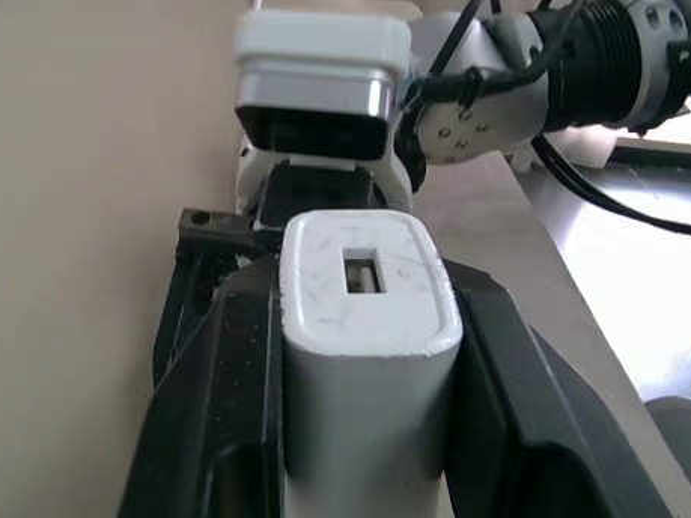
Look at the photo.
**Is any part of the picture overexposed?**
Yes, the floor on the right

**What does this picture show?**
A black gripper holds a white, rounded block with a small rectangular opening in its end, with a robot arm and black cables behind it.

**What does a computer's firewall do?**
Blocks unwanted network traffic

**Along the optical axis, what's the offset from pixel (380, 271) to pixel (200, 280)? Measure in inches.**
4.6

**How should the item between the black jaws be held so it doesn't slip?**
Firmly, by its opposite sides

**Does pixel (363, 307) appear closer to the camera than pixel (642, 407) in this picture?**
yes

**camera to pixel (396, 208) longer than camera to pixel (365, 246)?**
yes

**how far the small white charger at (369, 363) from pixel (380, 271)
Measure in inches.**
0.7

